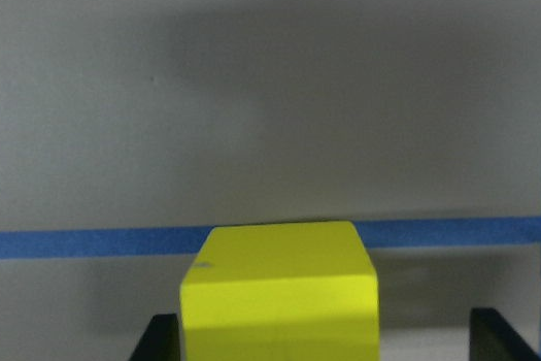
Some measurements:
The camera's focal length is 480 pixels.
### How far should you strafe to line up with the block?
0.5 inches left

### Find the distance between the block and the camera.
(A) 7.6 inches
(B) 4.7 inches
B

